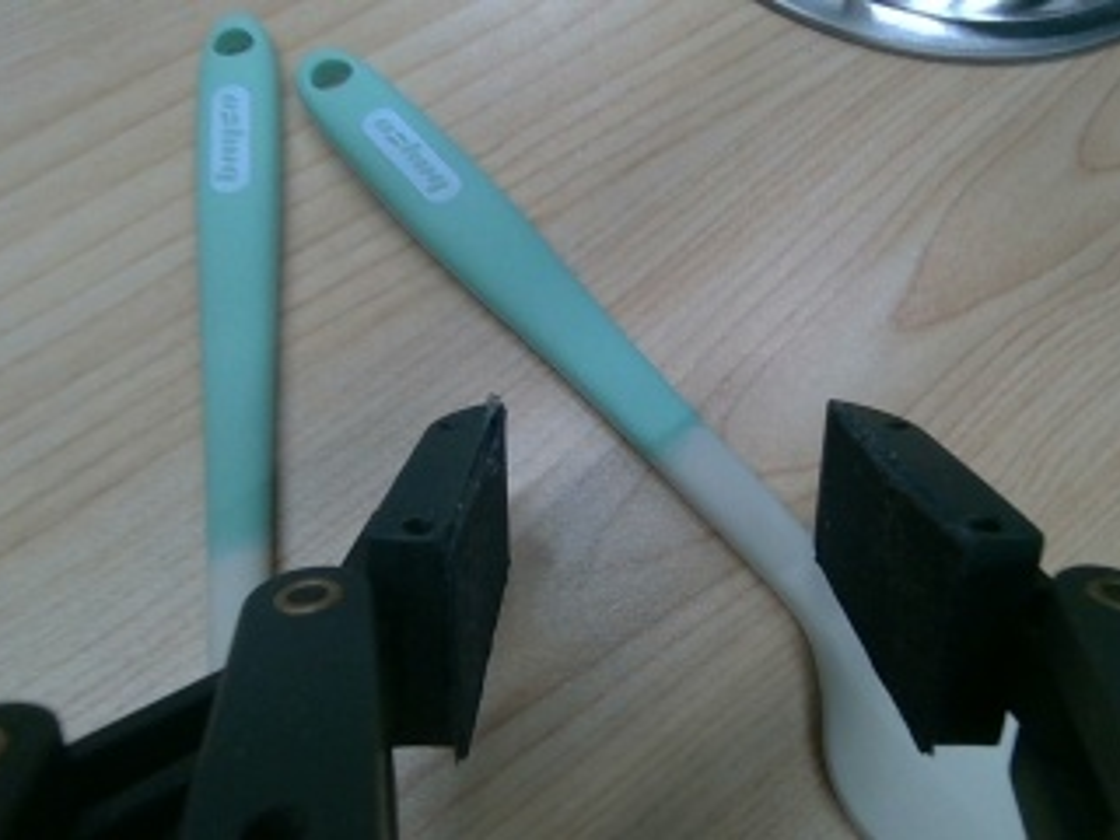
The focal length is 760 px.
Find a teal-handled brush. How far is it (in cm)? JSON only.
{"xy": [236, 75], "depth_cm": 14.2}
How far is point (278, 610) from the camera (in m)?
0.063
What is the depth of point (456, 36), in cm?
15.5
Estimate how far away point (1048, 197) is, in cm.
14.6
